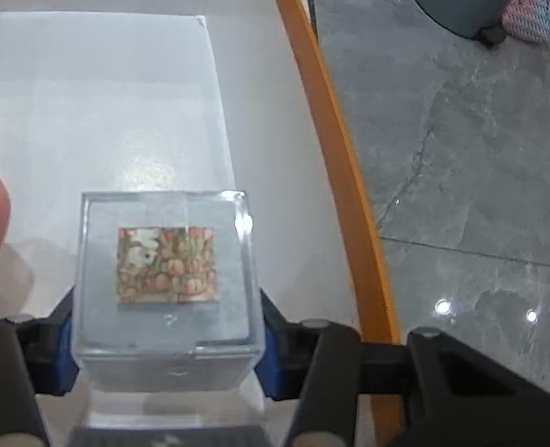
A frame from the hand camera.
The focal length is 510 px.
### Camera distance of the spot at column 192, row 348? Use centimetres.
10.7

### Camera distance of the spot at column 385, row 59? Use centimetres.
103.7

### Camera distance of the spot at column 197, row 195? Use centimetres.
12.3

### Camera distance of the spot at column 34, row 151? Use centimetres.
25.0

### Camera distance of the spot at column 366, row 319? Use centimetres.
14.6

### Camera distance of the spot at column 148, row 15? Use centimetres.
31.8

